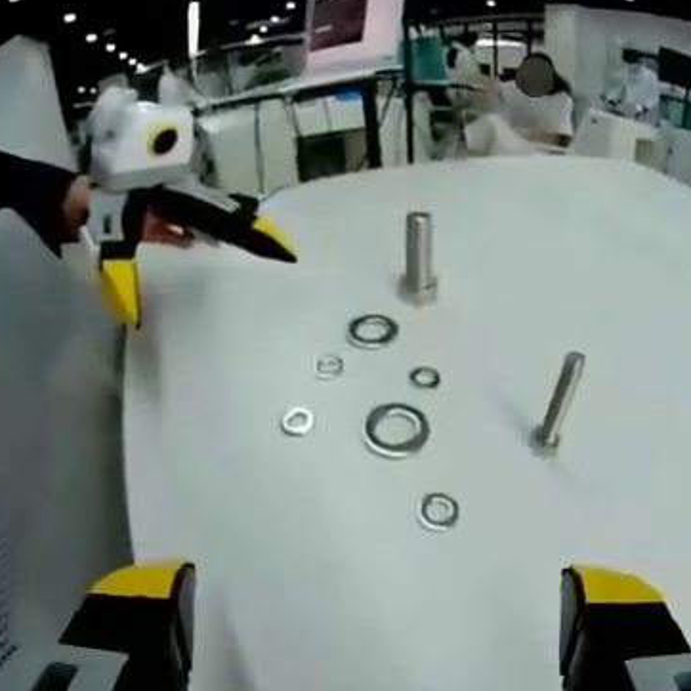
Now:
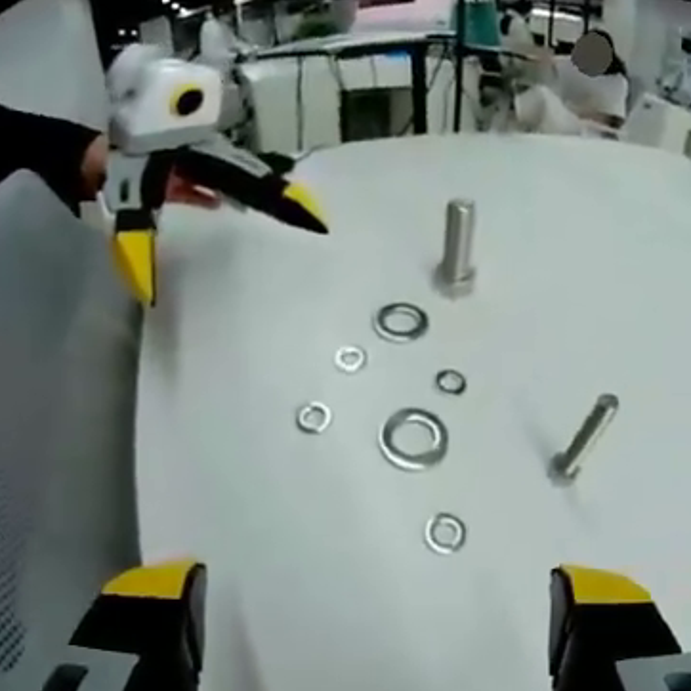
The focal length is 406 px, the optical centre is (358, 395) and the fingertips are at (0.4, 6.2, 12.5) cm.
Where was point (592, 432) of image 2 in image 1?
[565, 393]
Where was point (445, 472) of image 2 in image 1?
[429, 456]
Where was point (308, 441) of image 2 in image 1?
[292, 443]
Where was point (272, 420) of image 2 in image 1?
[255, 429]
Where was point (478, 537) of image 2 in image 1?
[468, 513]
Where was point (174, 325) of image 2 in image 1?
[156, 354]
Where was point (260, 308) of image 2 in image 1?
[238, 331]
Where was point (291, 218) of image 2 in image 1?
[261, 250]
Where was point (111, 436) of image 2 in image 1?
[99, 466]
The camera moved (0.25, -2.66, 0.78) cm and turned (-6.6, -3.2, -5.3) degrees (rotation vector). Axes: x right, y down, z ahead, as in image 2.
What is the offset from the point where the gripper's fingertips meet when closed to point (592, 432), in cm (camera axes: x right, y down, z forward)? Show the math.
Match in image 1: (565, 393)
Lens distortion: large, but it mostly cancels out here
With the camera's turn undone = (565, 393) rotated by (6.6, 3.2, 5.3) degrees = (597, 366)
Parallax in y = 366 - 432 = -66 px
Pixels from centre = 366 - 395 = -29 px
Depth = (focal length * move down - pixels from centre * move ahead) / parallax = (406 * (-2.66) - (-29) * 0.78) / (-66) = (-1079.96 - (-22.62)) / (-66) = -1057.34 / (-66) = 16.0 cm
Right of the camera ~ 10.4 cm
Down from the camera ~ 1.7 cm
Offset = (right, down, depth) - fingertips = (10.4, 1.7, 16.0) - (0.4, 6.2, 12.5) = (10.0, -4.5, 3.5) cm
Is that point where the fingertips would close? no
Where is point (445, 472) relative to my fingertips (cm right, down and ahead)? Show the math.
Match in image 1: (429, 456)
Lens distortion: small
With the camera's turn undone = (429, 456) rotated by (6.6, 3.2, 5.3) degrees = (448, 417)
Parallax in y = 417 - 472 = -55 px
Pixels from centre = 417 - 395 = 22 px
Depth = (focal length * move down - pixels from centre * move ahead) / parallax = (406 * (-2.66) - 22 * 0.78) / (-55) = (-1079.96 - 17.16) / (-55) = -1097.12 / (-55) = 19.9 cm
Right of the camera ~ 4.4 cm
Down from the camera ~ 3.9 cm
Offset = (right, down, depth) - fingertips = (4.4, 3.9, 19.9) - (0.4, 6.2, 12.5) = (4.0, -2.3, 7.4) cm
Is that point where the fingertips would close? no
